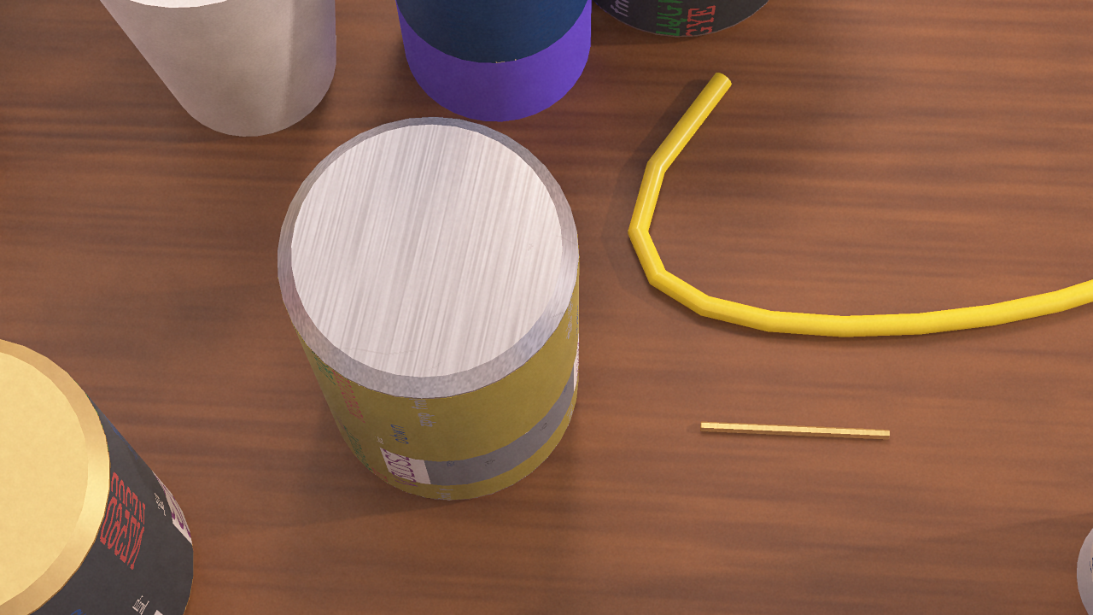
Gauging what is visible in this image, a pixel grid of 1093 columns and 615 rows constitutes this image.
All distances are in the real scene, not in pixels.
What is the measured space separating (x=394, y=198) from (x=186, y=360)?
132mm

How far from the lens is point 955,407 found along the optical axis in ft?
1.79

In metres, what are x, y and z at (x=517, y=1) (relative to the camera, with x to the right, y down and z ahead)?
(-0.008, -0.085, 0.509)

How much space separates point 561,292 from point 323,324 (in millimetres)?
58

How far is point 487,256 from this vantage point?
445 mm

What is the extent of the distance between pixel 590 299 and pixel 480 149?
114 millimetres

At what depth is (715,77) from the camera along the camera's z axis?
1.891 feet

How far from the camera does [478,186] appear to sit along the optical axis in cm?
45.1

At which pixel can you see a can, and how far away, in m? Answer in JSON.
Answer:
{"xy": [437, 303], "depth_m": 0.441}

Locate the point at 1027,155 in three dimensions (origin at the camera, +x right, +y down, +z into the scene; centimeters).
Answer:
(15.0, -4.8, 57.2)

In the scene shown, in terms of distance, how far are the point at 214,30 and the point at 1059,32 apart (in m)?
0.27

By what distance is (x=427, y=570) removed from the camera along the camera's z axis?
1.741 ft

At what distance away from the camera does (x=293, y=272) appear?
17.49 inches

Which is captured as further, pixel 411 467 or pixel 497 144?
pixel 411 467

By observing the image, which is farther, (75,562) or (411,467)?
(411,467)

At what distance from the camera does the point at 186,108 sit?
1.881ft

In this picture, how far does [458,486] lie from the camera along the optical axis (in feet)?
1.70

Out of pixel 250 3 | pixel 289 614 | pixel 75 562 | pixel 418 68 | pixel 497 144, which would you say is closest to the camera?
pixel 75 562
